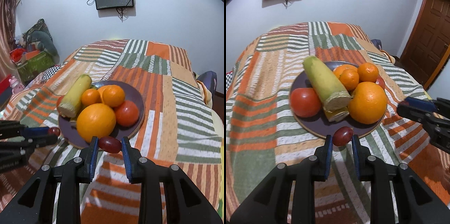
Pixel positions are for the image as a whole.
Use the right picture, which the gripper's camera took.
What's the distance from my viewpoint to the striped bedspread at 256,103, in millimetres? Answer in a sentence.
The striped bedspread at 256,103 has a depth from the camera of 182mm.
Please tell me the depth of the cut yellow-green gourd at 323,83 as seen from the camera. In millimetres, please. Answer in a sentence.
In this image, the depth of the cut yellow-green gourd at 323,83 is roughly 131mm.
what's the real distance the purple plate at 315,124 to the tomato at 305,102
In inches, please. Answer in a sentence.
The segment joining the purple plate at 315,124 and the tomato at 305,102 has a length of 1.6in.
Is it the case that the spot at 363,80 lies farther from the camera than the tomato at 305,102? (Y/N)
Y.
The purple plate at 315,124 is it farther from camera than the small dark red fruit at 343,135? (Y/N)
Y.
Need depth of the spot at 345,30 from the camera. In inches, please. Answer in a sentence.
Along the camera's viewing axis, the spot at 345,30 is 16.3in out.
